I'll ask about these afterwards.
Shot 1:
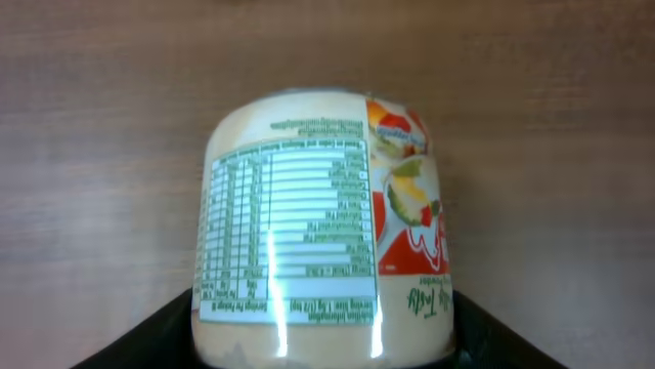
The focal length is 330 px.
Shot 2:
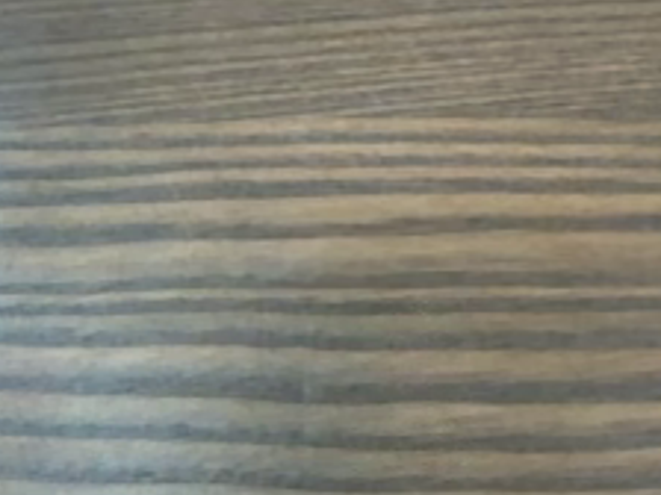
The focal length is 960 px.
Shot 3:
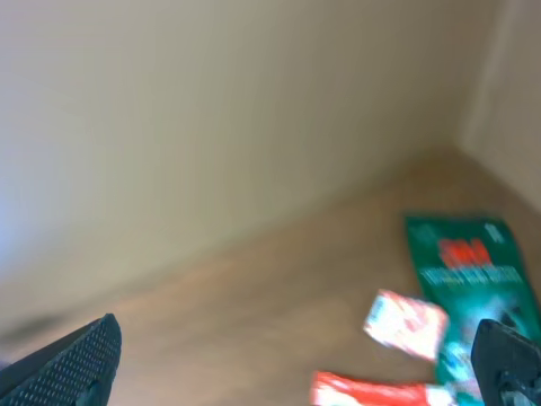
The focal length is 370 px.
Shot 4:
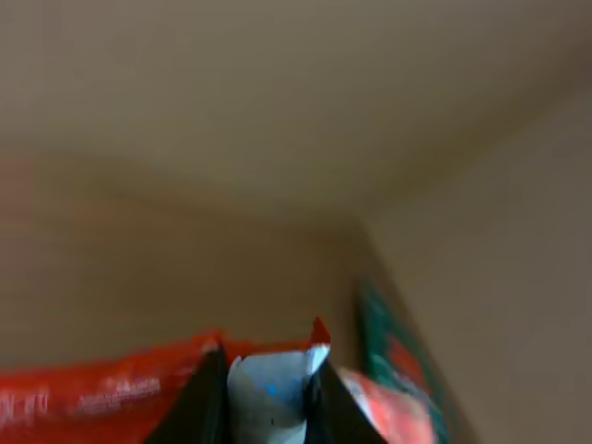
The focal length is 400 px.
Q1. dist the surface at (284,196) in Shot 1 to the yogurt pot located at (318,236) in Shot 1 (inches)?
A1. 0.4 inches

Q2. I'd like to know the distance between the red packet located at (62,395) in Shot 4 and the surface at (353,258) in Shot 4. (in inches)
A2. 15.3 inches

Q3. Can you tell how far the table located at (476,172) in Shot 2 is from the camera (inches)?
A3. 7.2 inches

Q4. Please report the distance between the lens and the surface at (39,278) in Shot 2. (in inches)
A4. 7.1 inches

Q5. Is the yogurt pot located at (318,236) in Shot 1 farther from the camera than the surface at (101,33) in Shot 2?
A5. No

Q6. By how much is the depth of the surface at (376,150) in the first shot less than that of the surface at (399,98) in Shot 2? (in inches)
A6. 4.4 inches

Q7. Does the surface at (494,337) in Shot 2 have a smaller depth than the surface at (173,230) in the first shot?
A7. No

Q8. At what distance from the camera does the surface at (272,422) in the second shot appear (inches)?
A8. 6.7 inches

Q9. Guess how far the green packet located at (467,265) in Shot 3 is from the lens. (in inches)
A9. 17.6 inches

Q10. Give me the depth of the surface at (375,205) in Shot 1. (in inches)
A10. 2.8 inches

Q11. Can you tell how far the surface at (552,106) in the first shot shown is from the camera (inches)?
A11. 5.7 inches

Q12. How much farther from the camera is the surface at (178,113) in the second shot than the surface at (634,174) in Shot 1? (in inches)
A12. 2.0 inches

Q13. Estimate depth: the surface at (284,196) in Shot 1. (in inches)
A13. 2.8 inches

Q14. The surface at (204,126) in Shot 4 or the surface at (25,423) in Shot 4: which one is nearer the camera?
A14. The surface at (25,423) in Shot 4

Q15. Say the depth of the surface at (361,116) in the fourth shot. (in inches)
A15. 13.7 inches

